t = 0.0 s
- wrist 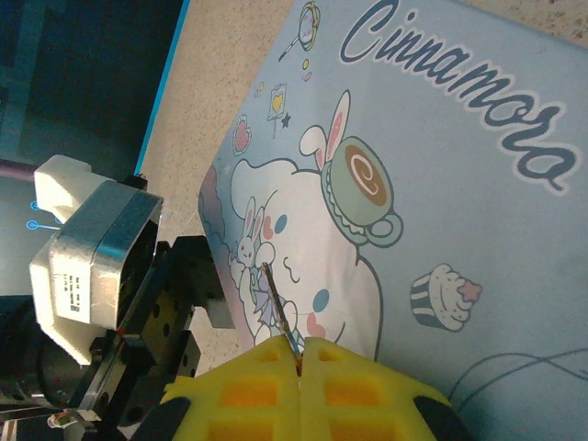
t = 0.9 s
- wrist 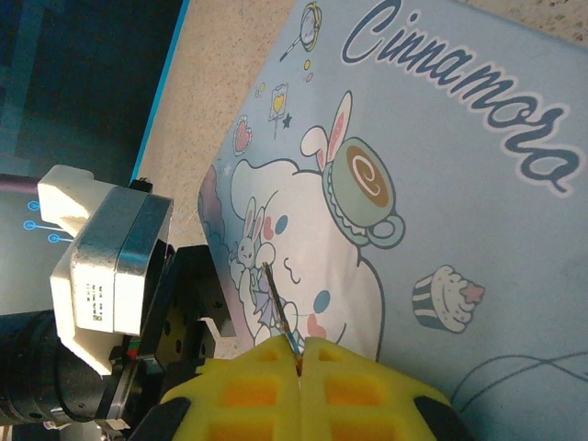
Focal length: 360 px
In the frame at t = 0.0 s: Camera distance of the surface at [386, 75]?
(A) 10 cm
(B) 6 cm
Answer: A
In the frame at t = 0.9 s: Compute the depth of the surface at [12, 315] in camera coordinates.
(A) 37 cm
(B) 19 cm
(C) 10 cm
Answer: B
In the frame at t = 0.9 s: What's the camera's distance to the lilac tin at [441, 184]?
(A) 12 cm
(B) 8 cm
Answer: B
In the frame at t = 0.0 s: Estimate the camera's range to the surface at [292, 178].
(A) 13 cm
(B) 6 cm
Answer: A
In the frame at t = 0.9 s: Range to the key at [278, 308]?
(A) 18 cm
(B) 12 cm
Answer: B
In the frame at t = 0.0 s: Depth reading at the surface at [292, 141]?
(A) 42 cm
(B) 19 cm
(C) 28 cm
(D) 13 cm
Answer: D
